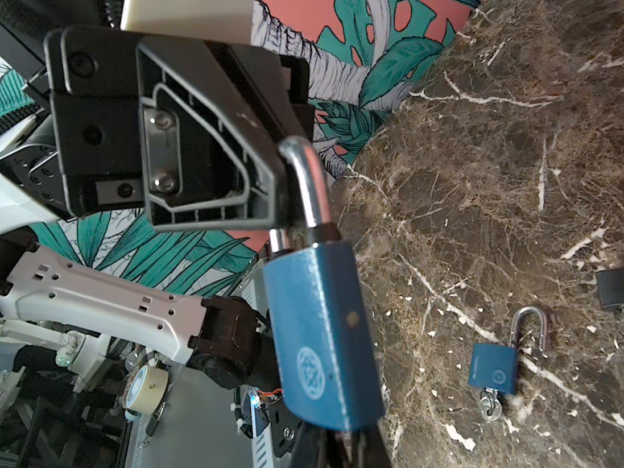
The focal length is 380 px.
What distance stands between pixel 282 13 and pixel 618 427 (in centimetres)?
63.1

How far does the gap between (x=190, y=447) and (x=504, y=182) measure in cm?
61.4

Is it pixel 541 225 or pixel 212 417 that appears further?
pixel 212 417

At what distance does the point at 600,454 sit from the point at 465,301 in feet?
0.508

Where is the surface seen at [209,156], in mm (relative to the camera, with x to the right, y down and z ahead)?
(-37, -27, 142)

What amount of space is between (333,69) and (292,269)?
0.645 m

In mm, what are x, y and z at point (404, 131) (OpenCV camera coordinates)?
(152, -156, 608)

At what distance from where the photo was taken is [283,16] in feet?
1.999

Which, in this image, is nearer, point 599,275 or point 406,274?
point 599,275

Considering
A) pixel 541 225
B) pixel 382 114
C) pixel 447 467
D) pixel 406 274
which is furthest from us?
pixel 382 114

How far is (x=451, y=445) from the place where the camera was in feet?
1.081

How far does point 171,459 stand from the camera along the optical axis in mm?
693

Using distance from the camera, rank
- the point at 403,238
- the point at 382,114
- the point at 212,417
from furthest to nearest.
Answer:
1. the point at 382,114
2. the point at 212,417
3. the point at 403,238

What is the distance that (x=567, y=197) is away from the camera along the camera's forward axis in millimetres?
343

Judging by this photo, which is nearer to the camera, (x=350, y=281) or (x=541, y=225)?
(x=350, y=281)

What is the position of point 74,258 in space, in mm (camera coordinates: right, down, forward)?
(-444, 41, 750)

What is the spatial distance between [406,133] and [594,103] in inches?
10.81

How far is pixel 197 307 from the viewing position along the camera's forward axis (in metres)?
0.469

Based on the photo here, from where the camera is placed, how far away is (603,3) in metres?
0.408

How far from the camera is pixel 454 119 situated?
1.715 feet

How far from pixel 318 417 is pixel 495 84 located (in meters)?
0.526

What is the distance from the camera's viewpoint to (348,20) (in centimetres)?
63.2

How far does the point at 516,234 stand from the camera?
368 mm
